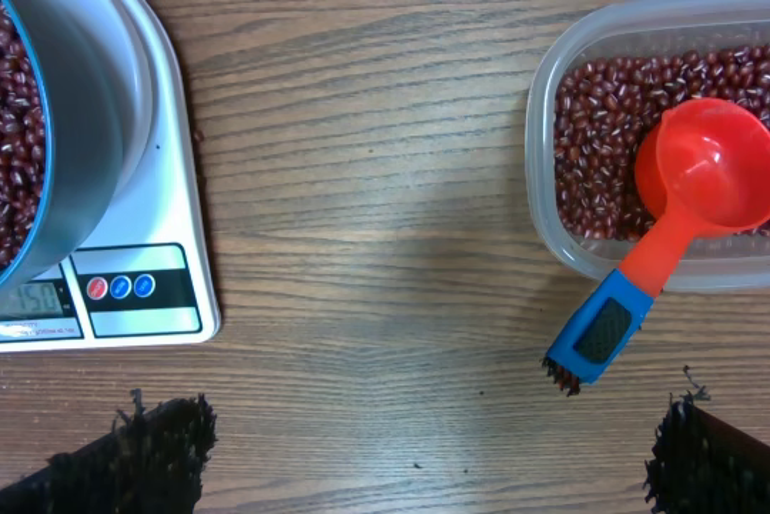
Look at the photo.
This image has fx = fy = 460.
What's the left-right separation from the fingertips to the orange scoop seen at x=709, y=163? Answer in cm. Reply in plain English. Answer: About 13.0 cm to the right.
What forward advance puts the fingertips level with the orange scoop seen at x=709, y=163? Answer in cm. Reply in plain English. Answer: Roughly 15.0 cm ahead of the tips.
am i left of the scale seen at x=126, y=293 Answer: Nope.
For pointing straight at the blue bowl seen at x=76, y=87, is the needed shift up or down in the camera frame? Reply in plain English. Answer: Up, in the camera frame.
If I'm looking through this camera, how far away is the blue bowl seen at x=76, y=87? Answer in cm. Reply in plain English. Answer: 18.0 cm or so.
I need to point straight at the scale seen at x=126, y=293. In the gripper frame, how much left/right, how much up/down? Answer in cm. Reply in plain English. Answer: The gripper should go 18.1 cm to the left and 5.9 cm down.
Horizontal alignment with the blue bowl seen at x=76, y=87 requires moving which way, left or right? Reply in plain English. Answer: Left, judging by the image.
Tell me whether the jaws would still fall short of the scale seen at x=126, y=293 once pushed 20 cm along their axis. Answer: Nope.
